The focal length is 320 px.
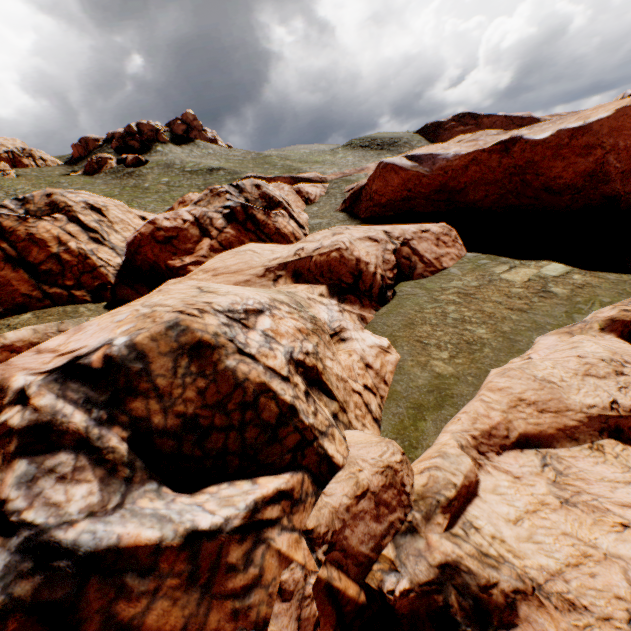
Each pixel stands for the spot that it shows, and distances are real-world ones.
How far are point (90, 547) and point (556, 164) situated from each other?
3508cm

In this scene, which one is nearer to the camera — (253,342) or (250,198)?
(253,342)

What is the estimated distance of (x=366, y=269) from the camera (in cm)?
1899

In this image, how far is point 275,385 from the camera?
26.9ft

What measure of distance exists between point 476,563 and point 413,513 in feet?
5.02

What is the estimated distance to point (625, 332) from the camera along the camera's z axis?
1305cm

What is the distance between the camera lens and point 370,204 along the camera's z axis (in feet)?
112

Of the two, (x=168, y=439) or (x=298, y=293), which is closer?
(x=168, y=439)

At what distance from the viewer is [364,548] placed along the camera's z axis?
726cm

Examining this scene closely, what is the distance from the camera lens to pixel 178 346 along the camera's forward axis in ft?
25.2

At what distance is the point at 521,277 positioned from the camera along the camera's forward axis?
21.1m

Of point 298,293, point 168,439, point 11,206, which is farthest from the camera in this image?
point 11,206

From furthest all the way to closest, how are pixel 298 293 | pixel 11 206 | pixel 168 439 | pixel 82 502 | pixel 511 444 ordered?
pixel 11 206 → pixel 298 293 → pixel 511 444 → pixel 168 439 → pixel 82 502

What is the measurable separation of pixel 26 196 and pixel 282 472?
108ft

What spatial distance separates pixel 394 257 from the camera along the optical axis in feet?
73.1

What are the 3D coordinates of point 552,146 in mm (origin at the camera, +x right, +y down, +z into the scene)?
(18729, -13347, 25372)

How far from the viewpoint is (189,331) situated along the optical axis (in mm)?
7888

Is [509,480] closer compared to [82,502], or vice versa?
[82,502]

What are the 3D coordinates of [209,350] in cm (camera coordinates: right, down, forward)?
(-260, 86, 785)

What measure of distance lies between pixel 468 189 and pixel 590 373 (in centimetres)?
2448

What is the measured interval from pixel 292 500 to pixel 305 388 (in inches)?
109

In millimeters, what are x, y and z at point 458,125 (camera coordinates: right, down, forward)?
(29814, -39583, 66922)

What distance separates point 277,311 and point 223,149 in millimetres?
75641
